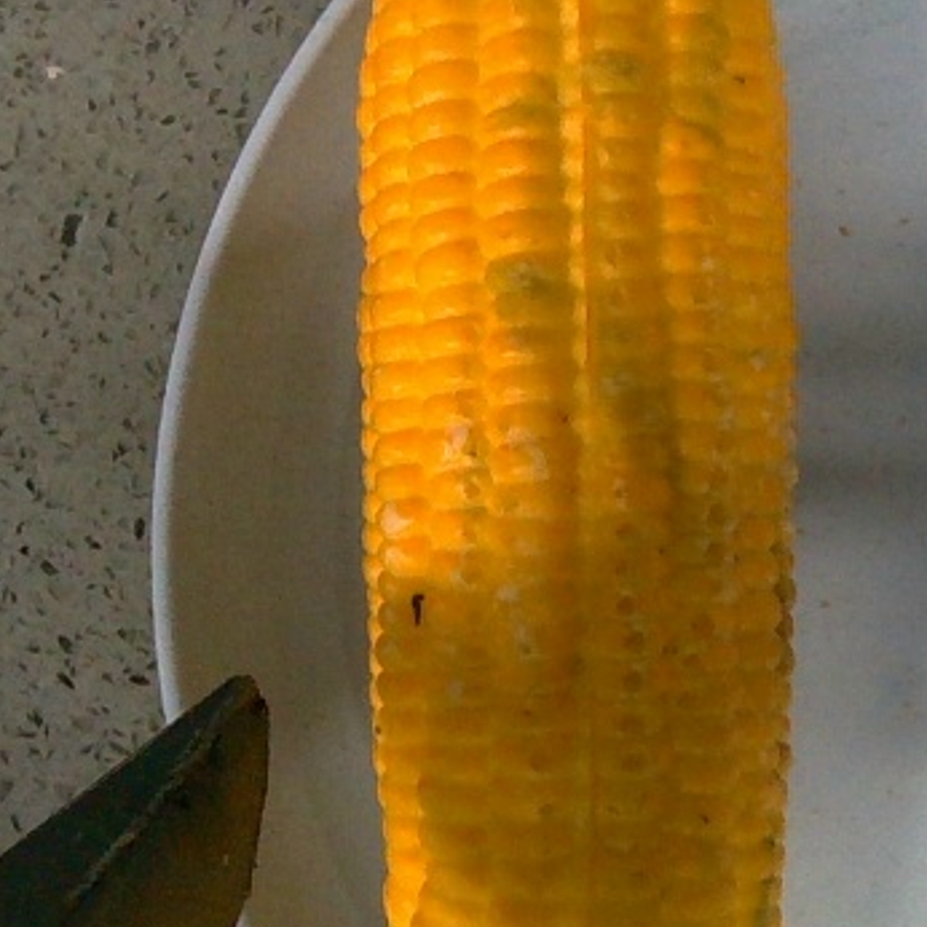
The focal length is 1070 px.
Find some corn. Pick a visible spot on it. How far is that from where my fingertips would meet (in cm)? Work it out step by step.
Where the fingertips would meet: pixel (700, 701), depth ≈ 10.0 cm
Corn: pixel (577, 314), depth ≈ 10.5 cm
Forward = object depth − fingertip depth = 10.5 − 10.0 = 0.5 cm
Right of the fingertips ≈ -1.2 cm
Down from the fingertips ≈ -3.7 cm
Total distance = √(forward² + right² + down²) = √(0.5² + (-1.2)² + (-3.7)²) = 3.9 cm
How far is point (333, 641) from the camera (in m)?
0.140
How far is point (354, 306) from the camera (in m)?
0.141
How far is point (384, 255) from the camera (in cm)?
11.5
